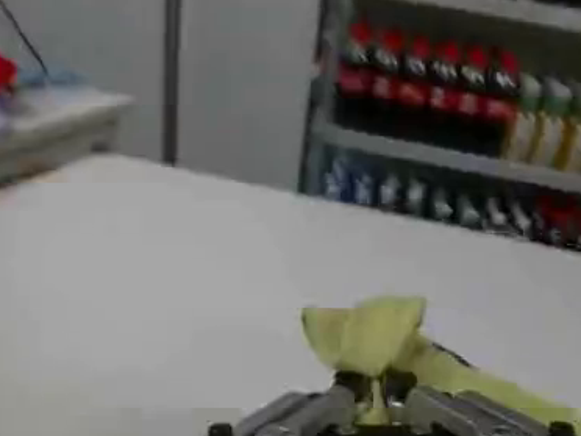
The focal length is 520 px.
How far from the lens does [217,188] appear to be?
65.0 centimetres

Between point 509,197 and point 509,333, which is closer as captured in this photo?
point 509,333

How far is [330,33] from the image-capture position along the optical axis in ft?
4.01

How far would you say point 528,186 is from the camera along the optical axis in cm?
142.6

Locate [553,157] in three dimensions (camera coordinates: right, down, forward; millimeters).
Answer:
(657, -153, 1234)

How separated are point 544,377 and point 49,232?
442mm

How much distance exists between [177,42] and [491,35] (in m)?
1.11

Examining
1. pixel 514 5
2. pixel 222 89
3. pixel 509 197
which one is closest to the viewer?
pixel 514 5

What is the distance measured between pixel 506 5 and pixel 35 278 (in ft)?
3.77

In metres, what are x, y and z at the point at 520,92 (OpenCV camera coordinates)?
(0.564, -0.306, 1.227)

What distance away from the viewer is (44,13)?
2.04 m

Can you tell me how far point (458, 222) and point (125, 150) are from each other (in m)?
1.39

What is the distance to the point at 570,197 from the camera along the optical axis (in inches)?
53.66

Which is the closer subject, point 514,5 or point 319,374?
point 319,374

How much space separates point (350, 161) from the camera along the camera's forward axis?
1598 mm

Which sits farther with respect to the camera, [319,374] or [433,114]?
[433,114]

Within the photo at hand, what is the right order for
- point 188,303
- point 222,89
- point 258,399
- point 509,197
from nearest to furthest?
point 258,399 < point 188,303 < point 509,197 < point 222,89

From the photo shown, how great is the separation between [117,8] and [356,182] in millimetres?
1169

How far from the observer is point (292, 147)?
196.9cm

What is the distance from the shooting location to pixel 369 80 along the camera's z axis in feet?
4.21

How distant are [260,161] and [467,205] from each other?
91.6 centimetres

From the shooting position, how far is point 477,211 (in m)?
1.36

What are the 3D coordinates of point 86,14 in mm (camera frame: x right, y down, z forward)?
(-733, -736, 2009)
